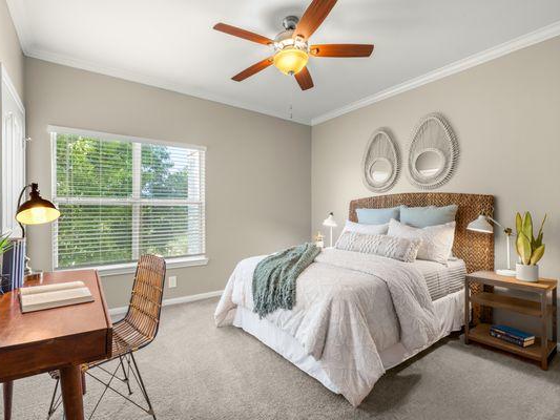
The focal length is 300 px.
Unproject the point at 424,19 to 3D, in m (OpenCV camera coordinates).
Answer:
(1.16, -1.53, 2.48)

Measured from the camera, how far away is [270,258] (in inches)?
109

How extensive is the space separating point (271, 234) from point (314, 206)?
3.11ft

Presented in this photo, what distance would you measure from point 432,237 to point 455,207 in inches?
18.2

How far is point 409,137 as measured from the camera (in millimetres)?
3710

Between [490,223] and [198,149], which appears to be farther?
[198,149]

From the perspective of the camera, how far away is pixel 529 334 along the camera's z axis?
254 cm

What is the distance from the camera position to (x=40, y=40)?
2.69m

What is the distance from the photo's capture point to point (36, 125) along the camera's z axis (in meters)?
2.89

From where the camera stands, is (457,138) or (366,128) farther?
(366,128)

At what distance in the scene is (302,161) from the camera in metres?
5.01

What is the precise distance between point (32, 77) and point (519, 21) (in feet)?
14.3

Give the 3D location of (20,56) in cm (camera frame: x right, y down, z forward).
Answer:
(-234, -139, 267)

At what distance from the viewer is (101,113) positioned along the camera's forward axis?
323 cm

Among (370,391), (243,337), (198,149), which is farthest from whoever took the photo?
(198,149)

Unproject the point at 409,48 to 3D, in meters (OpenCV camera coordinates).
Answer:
(1.22, -1.53, 2.92)

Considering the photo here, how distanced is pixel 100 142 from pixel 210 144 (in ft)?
4.22

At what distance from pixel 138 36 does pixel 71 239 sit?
2.11m

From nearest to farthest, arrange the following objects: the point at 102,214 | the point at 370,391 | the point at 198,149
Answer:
the point at 370,391 < the point at 102,214 < the point at 198,149

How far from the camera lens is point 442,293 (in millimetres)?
2730

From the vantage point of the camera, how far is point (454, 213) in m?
3.18

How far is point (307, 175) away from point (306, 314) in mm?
3228

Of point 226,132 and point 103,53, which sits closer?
point 103,53
